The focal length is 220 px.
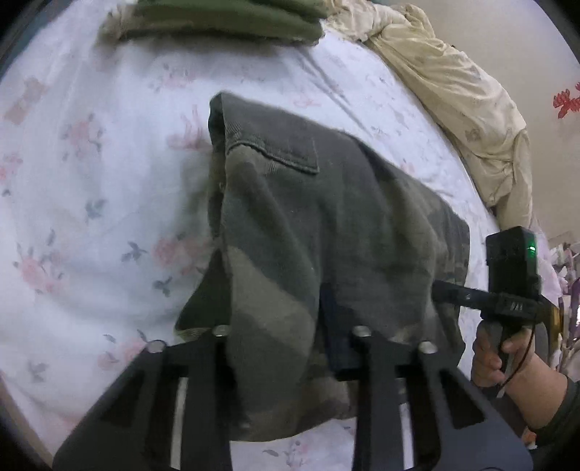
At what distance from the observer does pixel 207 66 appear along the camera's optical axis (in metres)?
0.20

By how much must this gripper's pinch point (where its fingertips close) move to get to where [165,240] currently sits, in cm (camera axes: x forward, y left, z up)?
(0.3, 8.4, 3.0)

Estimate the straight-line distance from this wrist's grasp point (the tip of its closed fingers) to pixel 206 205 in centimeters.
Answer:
8.5

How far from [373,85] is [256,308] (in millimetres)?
505

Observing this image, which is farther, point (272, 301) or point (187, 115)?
point (187, 115)

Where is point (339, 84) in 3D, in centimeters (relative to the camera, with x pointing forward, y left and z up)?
(31.7, -8.5, 25.7)

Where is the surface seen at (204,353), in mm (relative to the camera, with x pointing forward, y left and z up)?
(69, 32, -44)

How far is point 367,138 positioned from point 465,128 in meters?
0.52

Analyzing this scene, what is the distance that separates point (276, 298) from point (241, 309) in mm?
16

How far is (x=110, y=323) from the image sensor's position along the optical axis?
96 millimetres

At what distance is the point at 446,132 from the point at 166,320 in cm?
86.7

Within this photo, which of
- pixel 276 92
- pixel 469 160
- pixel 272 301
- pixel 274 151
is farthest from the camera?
pixel 469 160

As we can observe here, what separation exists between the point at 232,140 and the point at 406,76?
28.93 inches

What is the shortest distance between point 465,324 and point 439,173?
32.2 cm

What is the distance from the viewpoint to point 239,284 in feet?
0.30

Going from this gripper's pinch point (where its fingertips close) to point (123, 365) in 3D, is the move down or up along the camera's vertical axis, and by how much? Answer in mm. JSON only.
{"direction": "down", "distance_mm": 46}

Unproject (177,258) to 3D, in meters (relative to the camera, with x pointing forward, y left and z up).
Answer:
(0.133, 0.075, -0.017)

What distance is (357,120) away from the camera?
30.4 centimetres

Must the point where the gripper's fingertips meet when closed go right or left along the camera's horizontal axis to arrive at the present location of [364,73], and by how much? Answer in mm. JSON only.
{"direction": "right", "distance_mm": 167}

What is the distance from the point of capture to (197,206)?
0.495ft

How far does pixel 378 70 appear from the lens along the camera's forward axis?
458 mm

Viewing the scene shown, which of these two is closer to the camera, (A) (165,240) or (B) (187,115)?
(A) (165,240)

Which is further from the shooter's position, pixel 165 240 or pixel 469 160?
pixel 469 160

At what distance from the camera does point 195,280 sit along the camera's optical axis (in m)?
0.14

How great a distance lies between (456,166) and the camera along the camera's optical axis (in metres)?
0.51

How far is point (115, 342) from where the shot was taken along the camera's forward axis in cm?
9.3

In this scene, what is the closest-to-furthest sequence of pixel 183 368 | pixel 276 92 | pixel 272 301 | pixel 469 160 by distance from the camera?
pixel 183 368 < pixel 272 301 < pixel 276 92 < pixel 469 160
